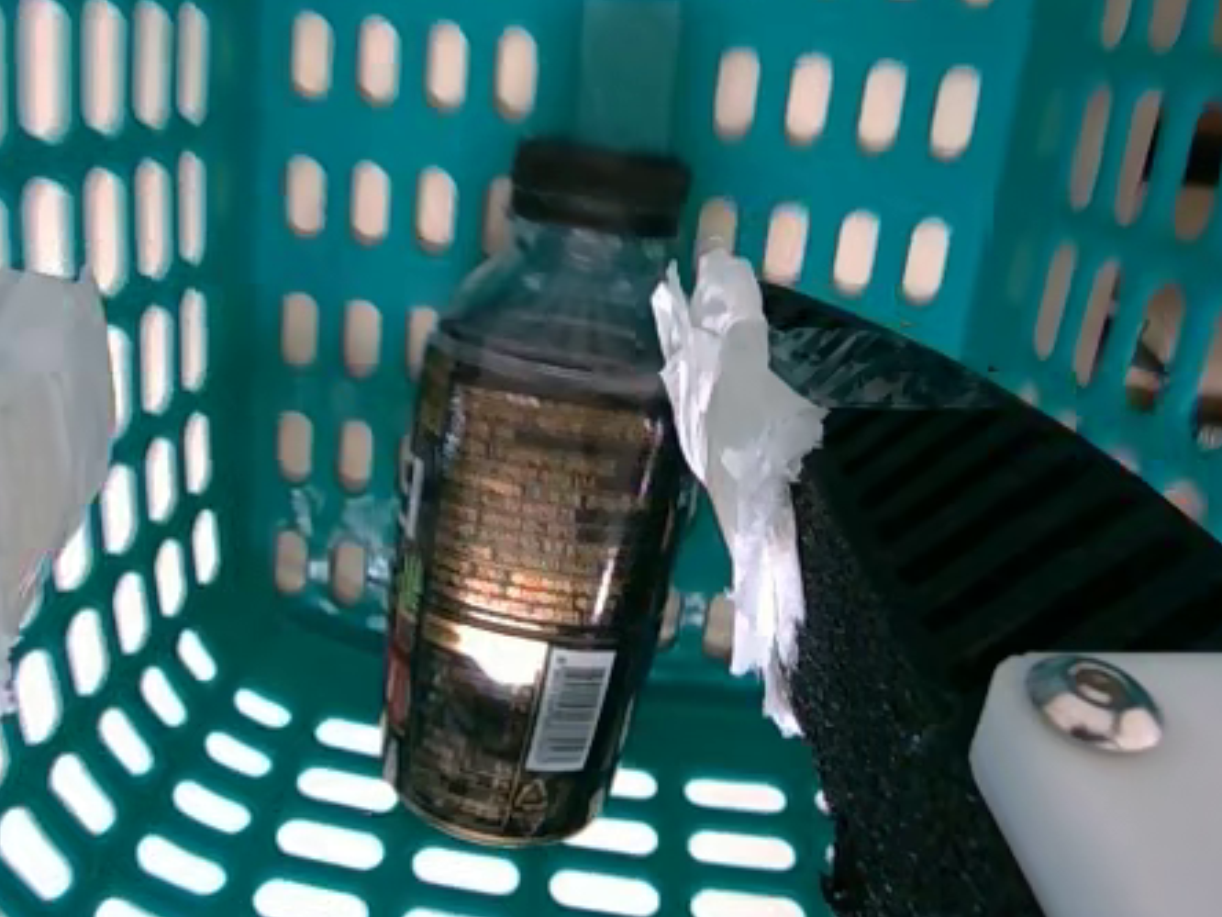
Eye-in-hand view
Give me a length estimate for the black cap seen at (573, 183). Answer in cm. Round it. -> ~4 centimetres
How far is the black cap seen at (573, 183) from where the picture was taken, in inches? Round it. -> ~9 inches
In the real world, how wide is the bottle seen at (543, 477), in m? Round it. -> ~0.06 metres
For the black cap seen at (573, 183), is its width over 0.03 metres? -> Nope
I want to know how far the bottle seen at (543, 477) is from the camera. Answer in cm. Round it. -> ~23 centimetres
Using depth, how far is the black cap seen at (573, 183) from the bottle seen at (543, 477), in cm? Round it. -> ~6 centimetres
